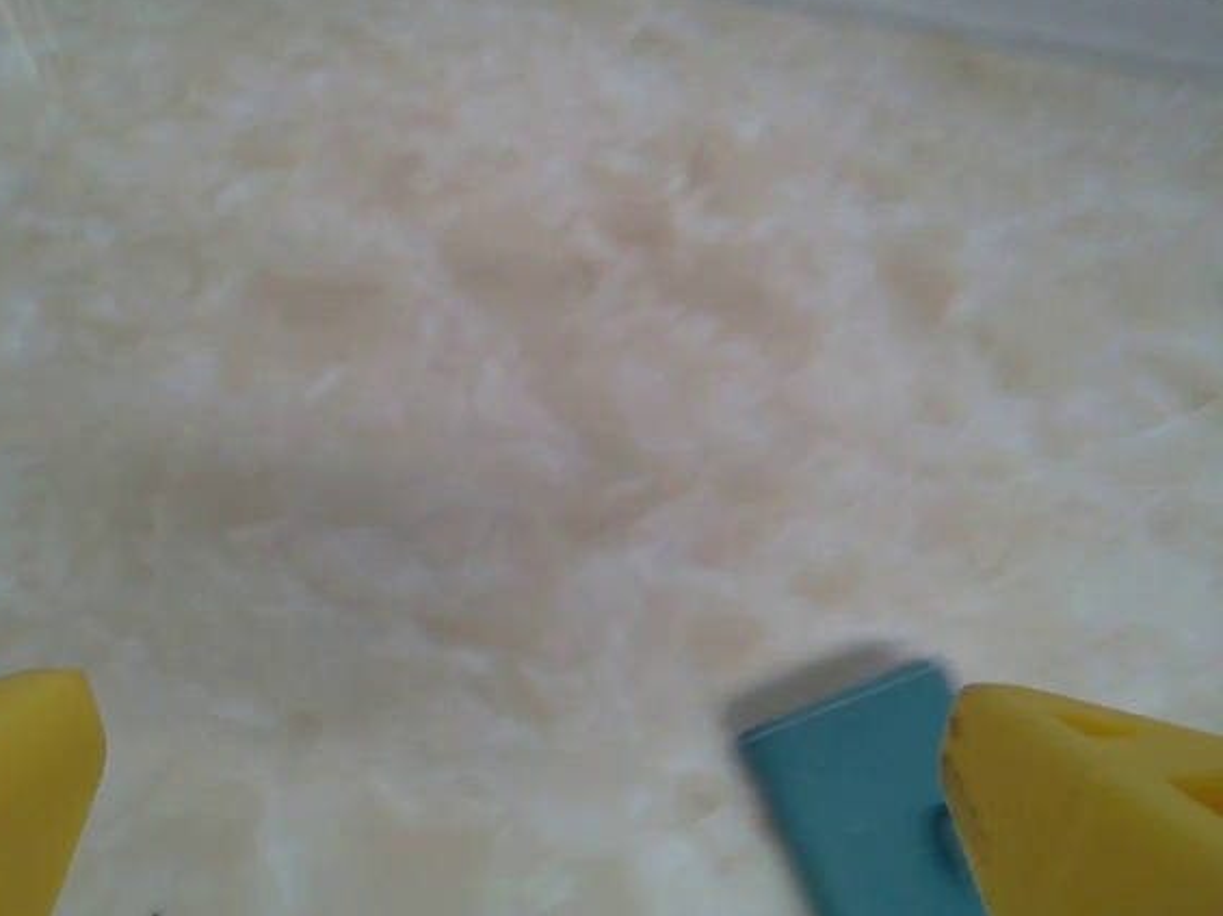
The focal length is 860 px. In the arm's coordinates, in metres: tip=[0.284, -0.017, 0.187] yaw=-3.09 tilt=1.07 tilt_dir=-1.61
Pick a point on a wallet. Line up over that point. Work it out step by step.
Wallet: pixel (856, 793)
Where the gripper would land: (417, 890)
Error right in the image ≈ 0.127 m
Error up in the image ≈ 0.028 m
Image right, in the arm's axes = (cos(yaw), sin(yaw)) = (cos(-3.09), sin(-3.09)) = (-0.999, -0.052)
Image up, in the arm's axes = (-sin(yaw), cos(yaw)) = (0.052, -0.999)
Move = error right × image right + error up × image up = 0.127 × (-0.999, -0.052) + 0.028 × (0.052, -0.999) = (-0.125, -0.035) m
Target = tip + move = (0.284, -0.017) + (-0.125, -0.035) = (0.159, -0.052) m
Distance to move = √((-0.125)² + (-0.035)²) = 0.130 m
Lined up before moving (within 0.02 m)? 0.130 ≥ 0.02, so no
